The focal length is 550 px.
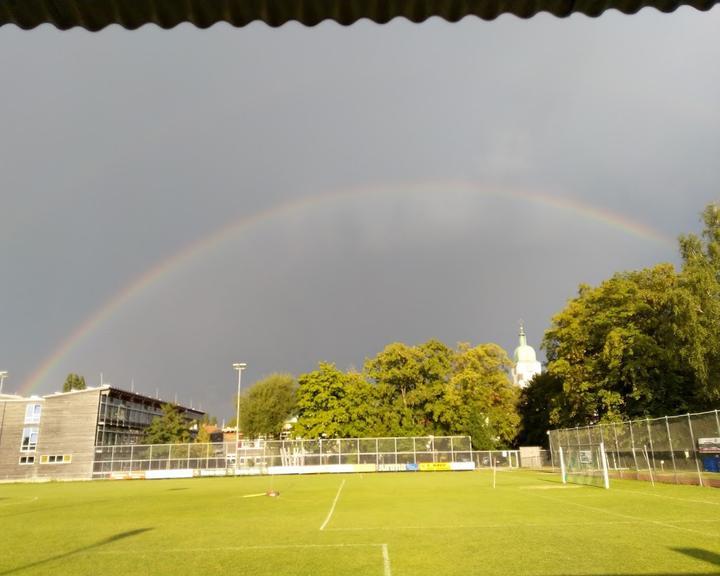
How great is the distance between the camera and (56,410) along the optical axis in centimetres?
6344

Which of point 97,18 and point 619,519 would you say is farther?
point 619,519

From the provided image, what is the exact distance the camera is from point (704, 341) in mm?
36844

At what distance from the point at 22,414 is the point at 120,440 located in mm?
13952

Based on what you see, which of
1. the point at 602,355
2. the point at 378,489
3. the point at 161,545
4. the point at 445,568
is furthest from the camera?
the point at 602,355

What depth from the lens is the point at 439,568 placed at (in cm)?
966

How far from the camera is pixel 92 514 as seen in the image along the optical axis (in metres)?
21.5

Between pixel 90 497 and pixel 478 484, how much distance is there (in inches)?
887

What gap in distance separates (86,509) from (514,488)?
2070 cm

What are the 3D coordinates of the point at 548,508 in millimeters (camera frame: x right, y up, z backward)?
(6450, -7544, -18938)

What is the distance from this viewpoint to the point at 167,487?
40562mm

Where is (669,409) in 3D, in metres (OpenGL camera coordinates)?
(24.10, -9.46, -43.09)

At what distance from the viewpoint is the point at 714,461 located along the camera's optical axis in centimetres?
2414

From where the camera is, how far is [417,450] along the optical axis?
185ft

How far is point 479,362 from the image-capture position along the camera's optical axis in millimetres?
68688

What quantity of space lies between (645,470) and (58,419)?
59.8 m

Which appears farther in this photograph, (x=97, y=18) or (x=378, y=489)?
(x=378, y=489)

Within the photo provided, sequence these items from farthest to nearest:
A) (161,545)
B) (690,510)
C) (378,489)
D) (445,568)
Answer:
(378,489) → (690,510) → (161,545) → (445,568)

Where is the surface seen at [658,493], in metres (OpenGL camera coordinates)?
(12.40, -8.54, -23.00)

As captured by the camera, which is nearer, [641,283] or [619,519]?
[619,519]

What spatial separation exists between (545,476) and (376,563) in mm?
34570

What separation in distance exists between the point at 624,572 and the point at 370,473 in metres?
48.3

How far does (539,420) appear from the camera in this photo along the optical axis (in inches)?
2707
